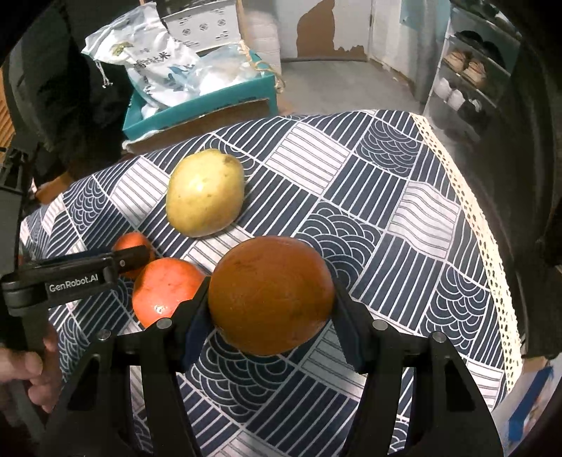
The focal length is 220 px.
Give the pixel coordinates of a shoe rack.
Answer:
[467, 81]

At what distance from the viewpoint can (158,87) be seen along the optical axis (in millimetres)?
381

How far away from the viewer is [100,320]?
0.549ft

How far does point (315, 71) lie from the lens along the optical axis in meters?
1.114

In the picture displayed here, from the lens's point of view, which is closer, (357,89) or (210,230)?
(210,230)

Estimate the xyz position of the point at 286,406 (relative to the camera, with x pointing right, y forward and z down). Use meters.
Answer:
(0.012, 0.127, 0.141)

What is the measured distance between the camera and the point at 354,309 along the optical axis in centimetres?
8.5

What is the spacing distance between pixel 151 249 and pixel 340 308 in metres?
0.177

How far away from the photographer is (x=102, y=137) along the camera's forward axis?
50.1 cm

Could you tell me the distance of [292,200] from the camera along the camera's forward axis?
21.7 centimetres

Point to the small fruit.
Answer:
(131,242)

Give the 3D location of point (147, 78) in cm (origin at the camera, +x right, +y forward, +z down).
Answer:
(-29.1, 35.5, -34.7)

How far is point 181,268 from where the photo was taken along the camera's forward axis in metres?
0.149

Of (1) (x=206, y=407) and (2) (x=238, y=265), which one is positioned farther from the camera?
(1) (x=206, y=407)

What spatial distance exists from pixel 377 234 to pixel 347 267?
1.75 inches

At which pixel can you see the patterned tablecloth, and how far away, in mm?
[386,197], 201 mm

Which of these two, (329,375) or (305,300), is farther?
(329,375)

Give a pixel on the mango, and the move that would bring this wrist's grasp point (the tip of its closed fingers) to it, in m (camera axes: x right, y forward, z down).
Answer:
(204, 192), offset (-0.053, 0.032, -0.064)

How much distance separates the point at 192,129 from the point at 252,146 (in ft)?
0.867

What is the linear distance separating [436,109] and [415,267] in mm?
1035

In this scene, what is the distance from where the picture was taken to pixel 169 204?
0.563ft
